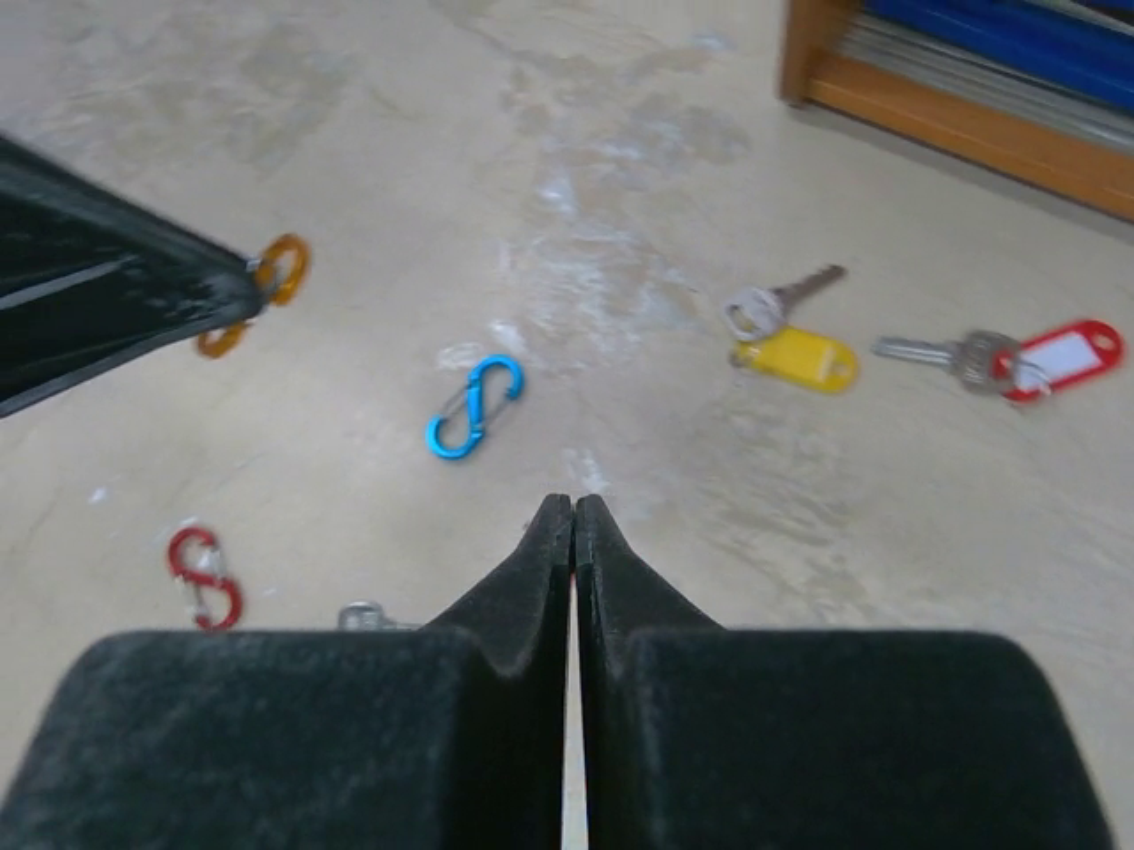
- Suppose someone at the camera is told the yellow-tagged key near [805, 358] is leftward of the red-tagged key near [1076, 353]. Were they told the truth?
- yes
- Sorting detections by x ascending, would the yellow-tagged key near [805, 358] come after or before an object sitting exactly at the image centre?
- after
